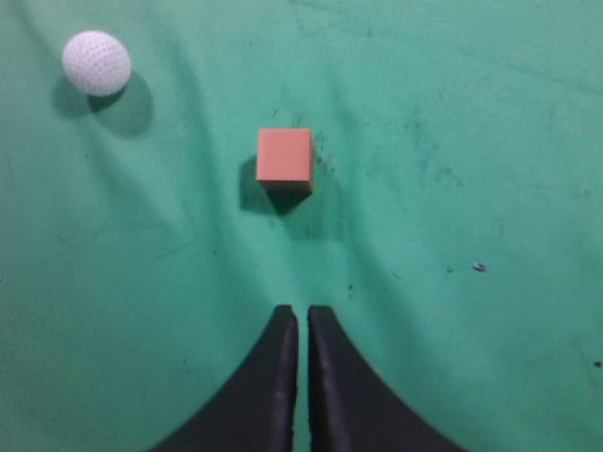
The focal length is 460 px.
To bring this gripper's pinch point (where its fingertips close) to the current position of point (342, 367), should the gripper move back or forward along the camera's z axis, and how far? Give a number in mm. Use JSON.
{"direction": "back", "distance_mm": 36}

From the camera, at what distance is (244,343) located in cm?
27.8

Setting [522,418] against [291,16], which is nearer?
[522,418]

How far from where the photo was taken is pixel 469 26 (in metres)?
0.307

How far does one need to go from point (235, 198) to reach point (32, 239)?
0.138 metres

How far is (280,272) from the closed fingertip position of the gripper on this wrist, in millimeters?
162

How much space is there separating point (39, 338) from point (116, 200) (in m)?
0.098

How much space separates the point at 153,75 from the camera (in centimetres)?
32.3

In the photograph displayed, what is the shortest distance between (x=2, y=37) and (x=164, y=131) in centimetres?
15.4

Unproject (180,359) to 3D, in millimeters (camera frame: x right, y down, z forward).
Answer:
(-74, 91, 280)

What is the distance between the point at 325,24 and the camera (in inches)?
12.54

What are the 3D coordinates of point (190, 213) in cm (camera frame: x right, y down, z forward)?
(-7.3, 0.3, 29.8)

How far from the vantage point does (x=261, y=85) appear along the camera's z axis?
12.29 inches

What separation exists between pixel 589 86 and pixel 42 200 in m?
0.360

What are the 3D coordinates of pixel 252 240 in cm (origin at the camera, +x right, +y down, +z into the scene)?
(-3.2, 2.0, 28.9)

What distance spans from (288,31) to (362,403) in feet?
0.953

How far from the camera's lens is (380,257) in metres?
0.278

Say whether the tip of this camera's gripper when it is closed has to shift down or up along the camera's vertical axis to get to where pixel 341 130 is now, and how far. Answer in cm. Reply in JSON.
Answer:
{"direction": "up", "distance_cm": 7.6}

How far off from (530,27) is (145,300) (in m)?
0.302

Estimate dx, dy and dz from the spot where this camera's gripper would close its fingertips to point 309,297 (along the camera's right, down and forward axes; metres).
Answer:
(0.005, 0.027, 0.156)

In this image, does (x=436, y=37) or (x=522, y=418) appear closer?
(x=522, y=418)

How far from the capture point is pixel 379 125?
0.297 m

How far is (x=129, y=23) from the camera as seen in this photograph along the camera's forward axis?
335 mm

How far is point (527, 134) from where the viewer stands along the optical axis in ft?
0.940
